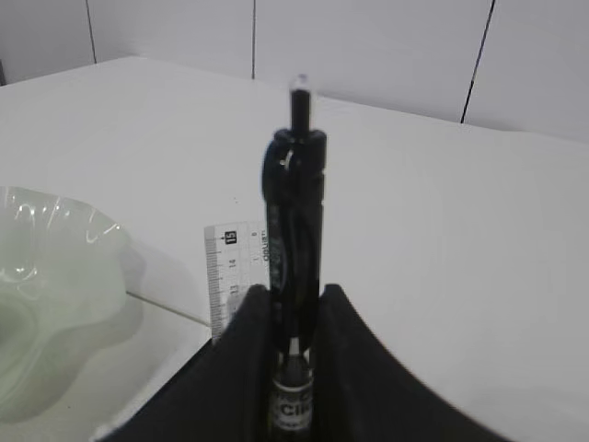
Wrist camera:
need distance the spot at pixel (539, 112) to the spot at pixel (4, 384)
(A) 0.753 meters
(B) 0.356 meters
(A)
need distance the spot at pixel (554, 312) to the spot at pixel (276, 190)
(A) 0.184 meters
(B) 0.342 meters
(B)
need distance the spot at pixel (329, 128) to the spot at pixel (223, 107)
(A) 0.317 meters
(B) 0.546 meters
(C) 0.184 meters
(C)
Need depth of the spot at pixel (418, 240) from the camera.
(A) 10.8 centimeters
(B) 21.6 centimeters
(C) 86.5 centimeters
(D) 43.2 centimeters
(D)
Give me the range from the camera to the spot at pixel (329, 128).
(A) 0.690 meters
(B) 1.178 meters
(A)
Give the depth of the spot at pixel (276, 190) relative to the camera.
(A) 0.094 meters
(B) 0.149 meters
(A)
